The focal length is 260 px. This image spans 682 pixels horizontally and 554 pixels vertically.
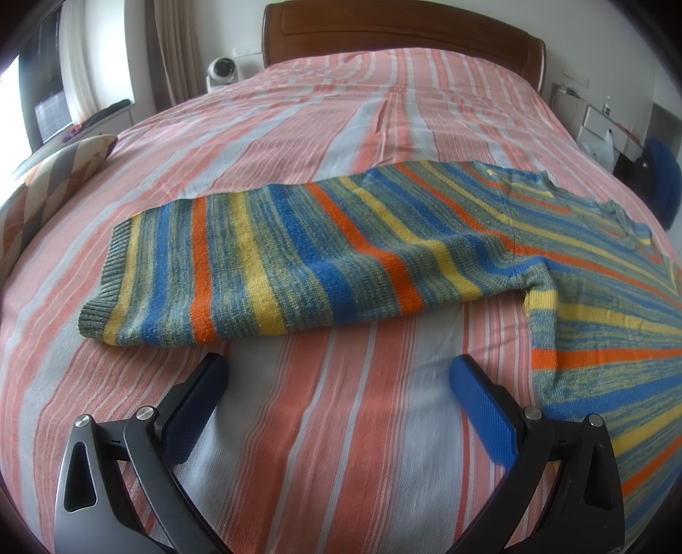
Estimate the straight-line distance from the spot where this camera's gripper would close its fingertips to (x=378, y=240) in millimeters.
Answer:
60

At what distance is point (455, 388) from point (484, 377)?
1.2 cm

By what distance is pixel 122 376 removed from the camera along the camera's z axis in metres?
0.081

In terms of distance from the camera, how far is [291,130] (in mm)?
265

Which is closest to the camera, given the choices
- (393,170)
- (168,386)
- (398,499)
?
(398,499)

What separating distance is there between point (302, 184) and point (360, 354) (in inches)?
4.95

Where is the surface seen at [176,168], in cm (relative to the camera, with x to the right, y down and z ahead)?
(-16.4, -11.6, 21.4)

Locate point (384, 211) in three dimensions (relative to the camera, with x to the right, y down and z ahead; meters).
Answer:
(0.028, -0.042, 0.150)

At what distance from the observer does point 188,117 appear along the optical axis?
39.6cm

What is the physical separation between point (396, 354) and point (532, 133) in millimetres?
710

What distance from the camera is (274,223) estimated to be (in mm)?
141

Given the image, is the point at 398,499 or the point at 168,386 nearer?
the point at 398,499

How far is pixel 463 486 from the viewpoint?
0.060 m

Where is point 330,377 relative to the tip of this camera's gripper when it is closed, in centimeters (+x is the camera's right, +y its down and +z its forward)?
(-0.2, -0.1, -4.1)

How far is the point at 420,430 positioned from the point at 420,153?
235 millimetres

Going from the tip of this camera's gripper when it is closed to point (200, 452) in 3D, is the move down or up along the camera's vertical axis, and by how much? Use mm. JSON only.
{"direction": "down", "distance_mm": 25}

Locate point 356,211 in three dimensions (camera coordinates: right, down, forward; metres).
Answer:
(0.011, -0.041, 0.148)

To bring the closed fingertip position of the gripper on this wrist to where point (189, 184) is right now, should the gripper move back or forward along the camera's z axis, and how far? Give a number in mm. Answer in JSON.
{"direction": "forward", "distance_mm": 56}

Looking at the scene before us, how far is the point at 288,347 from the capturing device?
0.097 m

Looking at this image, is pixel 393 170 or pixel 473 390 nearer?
pixel 473 390

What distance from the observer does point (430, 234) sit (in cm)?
13.7

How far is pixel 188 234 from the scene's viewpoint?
5.34 inches

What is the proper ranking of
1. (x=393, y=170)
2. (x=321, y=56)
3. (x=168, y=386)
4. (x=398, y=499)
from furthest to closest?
(x=321, y=56) → (x=393, y=170) → (x=168, y=386) → (x=398, y=499)

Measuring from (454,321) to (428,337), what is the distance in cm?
1.6

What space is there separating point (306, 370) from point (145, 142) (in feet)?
1.587

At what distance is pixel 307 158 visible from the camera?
8.17 inches

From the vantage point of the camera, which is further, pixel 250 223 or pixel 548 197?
pixel 548 197
